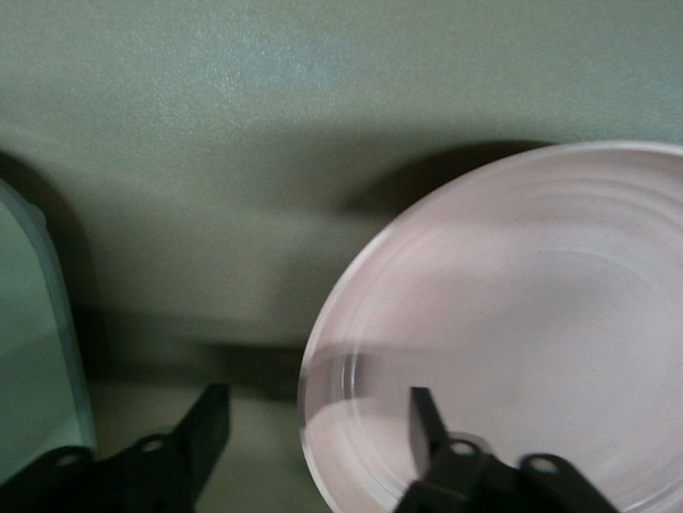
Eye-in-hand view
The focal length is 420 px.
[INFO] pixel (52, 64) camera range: 14.0 cm
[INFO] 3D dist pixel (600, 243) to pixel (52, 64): 20.6 cm
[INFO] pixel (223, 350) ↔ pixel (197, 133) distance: 8.7 cm
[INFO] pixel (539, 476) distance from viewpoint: 9.9 cm
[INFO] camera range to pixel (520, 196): 15.0 cm
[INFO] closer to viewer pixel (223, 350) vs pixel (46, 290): pixel (46, 290)
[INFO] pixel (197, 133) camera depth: 14.6 cm
